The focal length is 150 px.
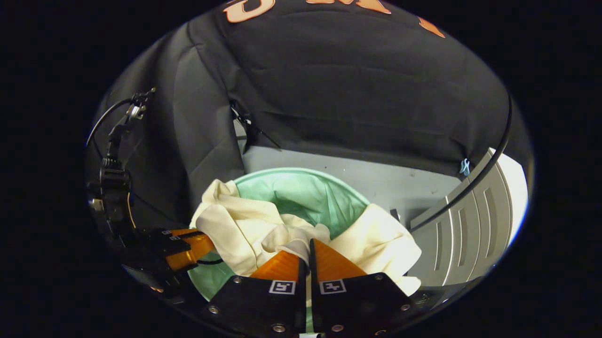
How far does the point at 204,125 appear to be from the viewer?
659 mm

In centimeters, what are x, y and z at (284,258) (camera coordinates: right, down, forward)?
(-1.4, 8.3, 10.7)

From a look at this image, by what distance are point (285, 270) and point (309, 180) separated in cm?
22.3

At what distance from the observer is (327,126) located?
813 mm

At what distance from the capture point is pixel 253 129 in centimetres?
93.2

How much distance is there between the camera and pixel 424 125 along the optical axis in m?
0.582

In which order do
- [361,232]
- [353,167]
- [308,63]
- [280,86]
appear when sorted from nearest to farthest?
[361,232], [308,63], [280,86], [353,167]

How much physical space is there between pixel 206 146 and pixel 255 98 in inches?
16.93

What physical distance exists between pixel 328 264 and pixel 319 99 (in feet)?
2.578

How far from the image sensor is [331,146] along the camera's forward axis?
91.6 centimetres

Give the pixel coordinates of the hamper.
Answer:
(305, 192)

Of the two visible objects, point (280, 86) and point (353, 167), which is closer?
point (280, 86)

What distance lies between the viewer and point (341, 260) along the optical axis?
10.0 cm

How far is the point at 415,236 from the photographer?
0.466 meters

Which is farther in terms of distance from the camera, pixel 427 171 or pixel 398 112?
pixel 427 171

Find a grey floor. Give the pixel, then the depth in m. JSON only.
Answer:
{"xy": [376, 178], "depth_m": 0.796}

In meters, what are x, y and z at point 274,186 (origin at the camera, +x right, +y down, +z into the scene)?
(-0.060, 0.034, 0.322)

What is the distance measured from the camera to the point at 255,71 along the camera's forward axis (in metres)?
0.612

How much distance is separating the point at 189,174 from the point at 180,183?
7.7 centimetres

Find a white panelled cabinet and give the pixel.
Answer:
[475, 220]
